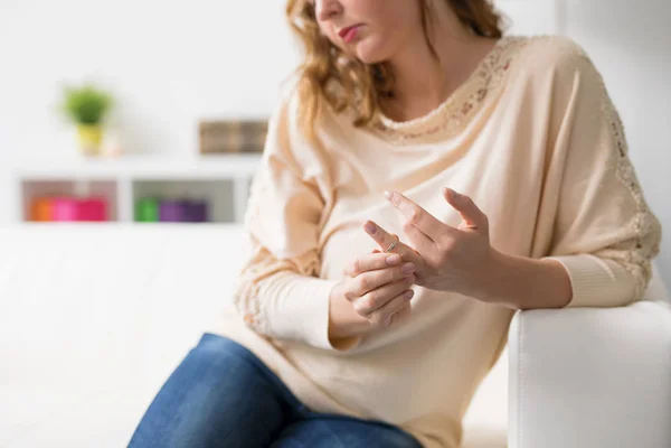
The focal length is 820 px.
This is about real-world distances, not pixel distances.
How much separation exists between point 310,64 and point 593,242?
1.83ft

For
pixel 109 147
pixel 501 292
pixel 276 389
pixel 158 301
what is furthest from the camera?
pixel 109 147

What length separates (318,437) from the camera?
46.4 inches

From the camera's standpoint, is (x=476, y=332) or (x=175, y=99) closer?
(x=476, y=332)

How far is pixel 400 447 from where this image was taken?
46.3 inches

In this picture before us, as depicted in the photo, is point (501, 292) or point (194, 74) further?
point (194, 74)

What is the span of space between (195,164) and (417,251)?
113 inches

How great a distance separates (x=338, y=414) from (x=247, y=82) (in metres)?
3.07

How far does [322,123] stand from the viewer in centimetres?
137

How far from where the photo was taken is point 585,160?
1.17 metres

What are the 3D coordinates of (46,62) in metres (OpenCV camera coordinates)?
(-1.53, -0.85, 4.31)

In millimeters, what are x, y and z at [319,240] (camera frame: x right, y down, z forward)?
(-27, 27, 1359)

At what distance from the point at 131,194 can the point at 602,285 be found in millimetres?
3161

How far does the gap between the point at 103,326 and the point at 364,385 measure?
816 millimetres

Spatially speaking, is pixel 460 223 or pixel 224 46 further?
pixel 224 46

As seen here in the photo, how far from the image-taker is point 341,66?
140 cm

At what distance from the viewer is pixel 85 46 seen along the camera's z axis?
14.0ft

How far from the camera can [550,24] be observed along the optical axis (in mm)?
2154

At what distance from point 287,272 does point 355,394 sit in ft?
0.73

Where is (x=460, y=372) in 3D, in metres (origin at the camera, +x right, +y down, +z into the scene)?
(0.19, 0.22, 1.23)

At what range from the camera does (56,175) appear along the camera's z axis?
395cm

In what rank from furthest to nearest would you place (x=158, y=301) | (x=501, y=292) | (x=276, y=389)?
(x=158, y=301), (x=276, y=389), (x=501, y=292)

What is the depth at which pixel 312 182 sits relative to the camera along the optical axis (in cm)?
137
